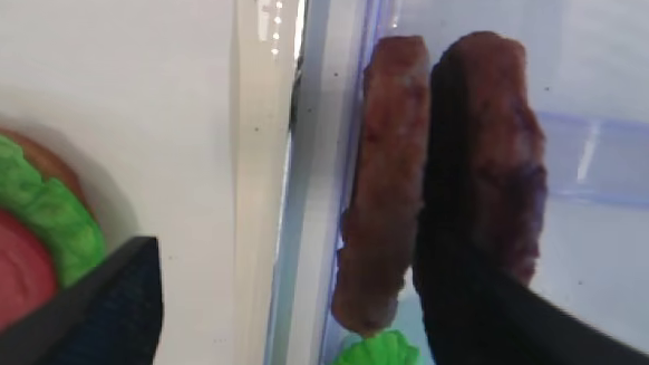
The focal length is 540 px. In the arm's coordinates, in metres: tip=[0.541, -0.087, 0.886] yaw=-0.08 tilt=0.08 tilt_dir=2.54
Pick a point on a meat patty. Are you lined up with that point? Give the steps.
Meat patty: at (379, 215)
Where the gripper would land: (310, 141)
Error right in the image ≈ 0.019 m
Error up in the image ≈ 0.011 m, after correcting for the viewing angle (in raw pixels, the point is below the landing spot)
Image right, in the arm's axes = (cos(yaw), sin(yaw)) = (cos(-0.08), sin(-0.08)) = (0.997, -0.080)
Image up, in the arm's axes = (-sin(yaw), cos(yaw)) = (0.080, 0.997)
Move = error right × image right + error up × image up = 0.019 × (0.997, -0.080) + 0.011 × (0.080, 0.997) = (0.020, 0.009) m
New position = tip + move = (0.541, -0.087) + (0.020, 0.009) = (0.561, -0.078) m
Distance to move = √(0.020² + 0.009²) = 0.022 m
Lined up (within 0.02 m)? 0.022 ≥ 0.02, so no
